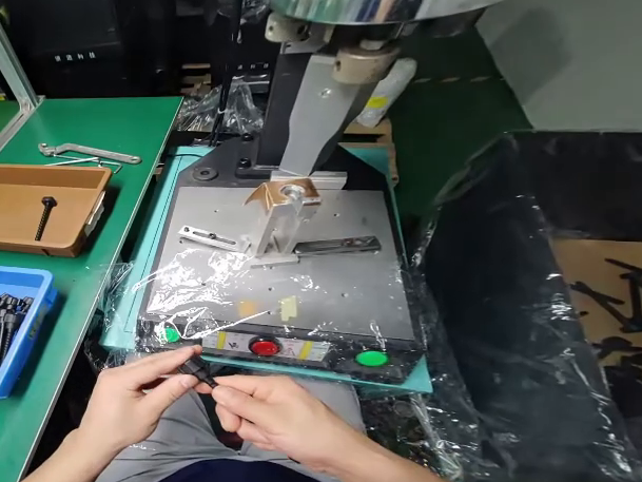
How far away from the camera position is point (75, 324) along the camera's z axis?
0.38 m

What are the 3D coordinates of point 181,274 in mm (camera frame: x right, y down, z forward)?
(-196, 61, 489)

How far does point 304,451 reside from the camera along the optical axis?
250 millimetres

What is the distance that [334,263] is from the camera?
22.52 inches

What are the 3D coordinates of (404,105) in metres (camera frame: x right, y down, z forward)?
(0.382, -0.988, 2.511)

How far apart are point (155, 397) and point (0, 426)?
0.27m

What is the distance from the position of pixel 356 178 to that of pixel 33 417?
740 millimetres

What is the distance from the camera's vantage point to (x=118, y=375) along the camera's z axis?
9.01 inches

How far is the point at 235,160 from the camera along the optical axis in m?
0.72

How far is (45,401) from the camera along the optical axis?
0.967 ft

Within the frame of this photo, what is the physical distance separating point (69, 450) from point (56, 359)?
0.20m

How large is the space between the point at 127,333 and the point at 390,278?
0.41 metres

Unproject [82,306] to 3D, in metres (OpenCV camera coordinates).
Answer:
(-0.329, 0.123, 0.402)

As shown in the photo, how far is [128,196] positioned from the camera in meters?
0.60

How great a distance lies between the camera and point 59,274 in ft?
1.39

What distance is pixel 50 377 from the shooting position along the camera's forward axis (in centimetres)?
31.8

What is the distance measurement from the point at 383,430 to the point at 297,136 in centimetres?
51.8
